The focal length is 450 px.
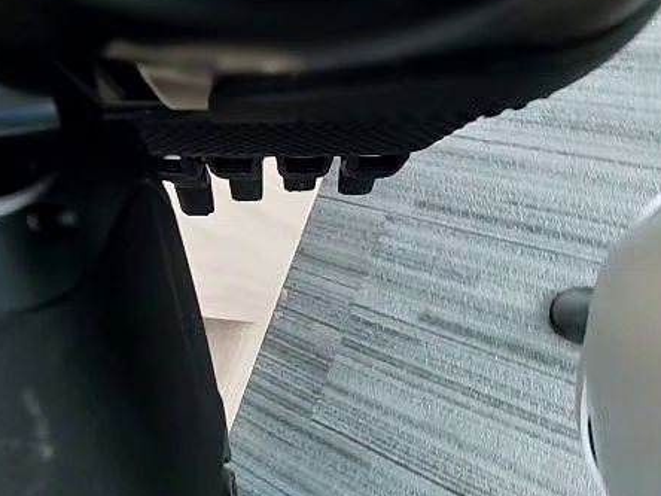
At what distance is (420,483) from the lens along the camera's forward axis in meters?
0.57

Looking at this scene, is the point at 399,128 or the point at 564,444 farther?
the point at 564,444

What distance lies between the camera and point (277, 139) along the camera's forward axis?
0.08 metres

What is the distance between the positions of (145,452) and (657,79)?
692 millimetres

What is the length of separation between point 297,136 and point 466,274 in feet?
1.86

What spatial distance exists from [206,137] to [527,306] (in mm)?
574

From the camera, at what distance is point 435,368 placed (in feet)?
1.97

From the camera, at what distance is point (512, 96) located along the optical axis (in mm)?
66

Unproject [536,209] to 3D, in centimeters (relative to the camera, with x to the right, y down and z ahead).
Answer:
(25.3, -4.6, 59.7)

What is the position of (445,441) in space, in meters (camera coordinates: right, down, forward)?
(0.147, 0.248, 0.575)

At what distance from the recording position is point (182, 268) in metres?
0.07

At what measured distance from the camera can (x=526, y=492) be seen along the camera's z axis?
0.53 metres

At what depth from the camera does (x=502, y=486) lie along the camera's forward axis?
0.54 meters

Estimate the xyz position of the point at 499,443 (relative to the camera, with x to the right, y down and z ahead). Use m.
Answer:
(0.205, 0.238, 0.554)

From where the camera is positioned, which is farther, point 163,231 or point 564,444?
point 564,444

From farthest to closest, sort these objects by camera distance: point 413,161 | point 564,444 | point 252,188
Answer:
point 413,161 > point 564,444 > point 252,188

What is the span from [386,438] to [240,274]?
30.5cm

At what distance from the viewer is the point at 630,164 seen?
1.877ft

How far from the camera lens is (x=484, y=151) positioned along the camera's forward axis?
634 millimetres

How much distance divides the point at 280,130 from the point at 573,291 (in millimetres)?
576

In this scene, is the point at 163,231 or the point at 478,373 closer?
the point at 163,231

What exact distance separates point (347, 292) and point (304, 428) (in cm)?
21.1

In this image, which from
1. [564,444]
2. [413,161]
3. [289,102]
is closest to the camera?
[289,102]
